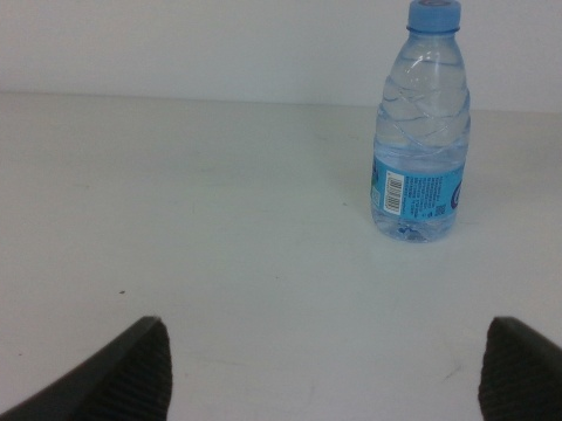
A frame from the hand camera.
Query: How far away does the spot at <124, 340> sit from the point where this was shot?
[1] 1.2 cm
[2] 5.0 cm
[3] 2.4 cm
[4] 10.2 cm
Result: 4
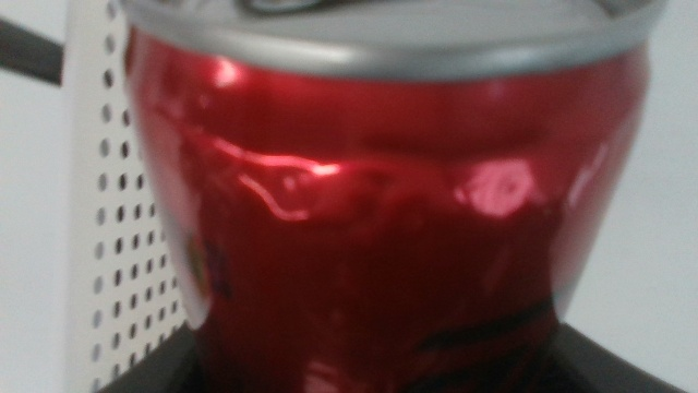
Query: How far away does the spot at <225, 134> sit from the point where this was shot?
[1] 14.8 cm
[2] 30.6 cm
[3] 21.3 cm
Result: 2
